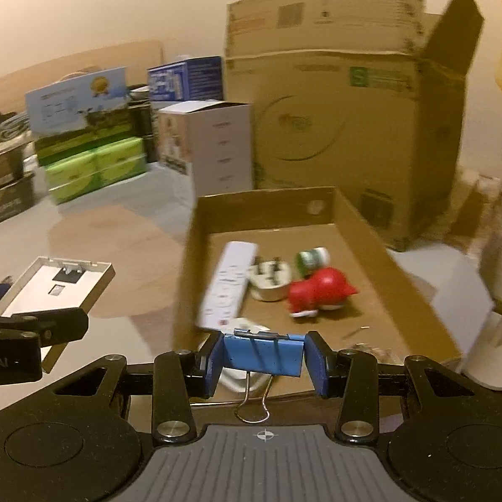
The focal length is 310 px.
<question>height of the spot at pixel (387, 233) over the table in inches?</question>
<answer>0.8</answer>
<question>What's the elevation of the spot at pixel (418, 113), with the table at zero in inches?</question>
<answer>7.8</answer>
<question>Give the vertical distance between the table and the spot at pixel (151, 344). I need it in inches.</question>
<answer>0.0</answer>
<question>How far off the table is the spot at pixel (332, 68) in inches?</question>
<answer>9.5</answer>
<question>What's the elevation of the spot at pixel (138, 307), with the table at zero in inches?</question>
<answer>0.0</answer>
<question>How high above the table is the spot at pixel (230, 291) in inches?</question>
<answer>0.6</answer>
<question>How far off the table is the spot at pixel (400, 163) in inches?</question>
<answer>5.0</answer>
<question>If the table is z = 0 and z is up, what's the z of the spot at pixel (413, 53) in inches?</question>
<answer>10.8</answer>
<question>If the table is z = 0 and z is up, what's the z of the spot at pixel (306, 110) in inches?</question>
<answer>6.8</answer>
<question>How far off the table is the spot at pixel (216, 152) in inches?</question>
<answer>3.8</answer>
